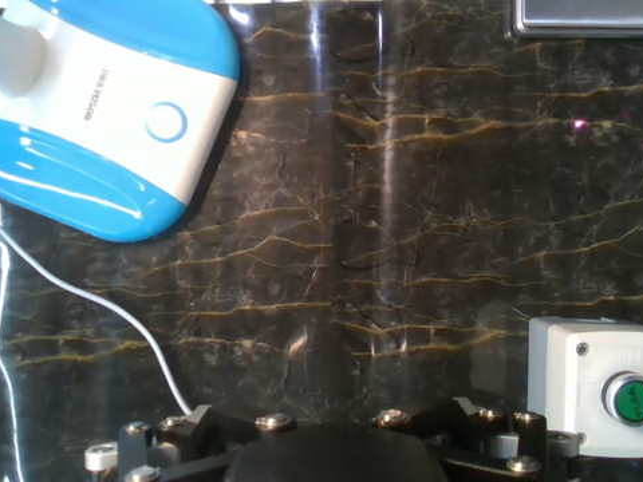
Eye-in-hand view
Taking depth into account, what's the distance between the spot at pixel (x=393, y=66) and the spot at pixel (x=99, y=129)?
7.9in.
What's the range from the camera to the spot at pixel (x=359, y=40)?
16.6in.
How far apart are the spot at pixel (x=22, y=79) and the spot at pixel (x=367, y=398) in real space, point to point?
12.0in.
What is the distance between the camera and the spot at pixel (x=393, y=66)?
16.6in.
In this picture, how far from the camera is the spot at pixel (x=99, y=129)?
15.5in.
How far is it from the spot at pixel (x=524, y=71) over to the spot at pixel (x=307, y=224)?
7.3in.
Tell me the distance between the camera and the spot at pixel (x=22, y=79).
15.0in.
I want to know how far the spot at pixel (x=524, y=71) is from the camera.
16.5in.
